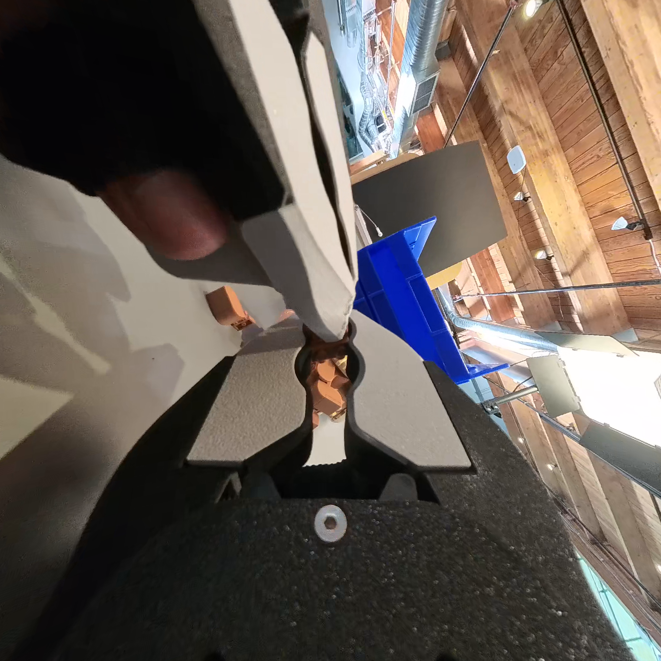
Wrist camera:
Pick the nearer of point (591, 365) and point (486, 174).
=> The closer one is point (591, 365).
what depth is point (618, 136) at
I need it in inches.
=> Somewhere near 94.7 in.
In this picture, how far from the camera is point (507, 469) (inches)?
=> About 2.5 in.
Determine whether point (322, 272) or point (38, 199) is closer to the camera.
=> Point (322, 272) is closest.
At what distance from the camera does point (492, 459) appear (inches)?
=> Somewhere near 2.6 in.
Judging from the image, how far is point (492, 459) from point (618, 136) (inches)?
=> About 149.7 in.
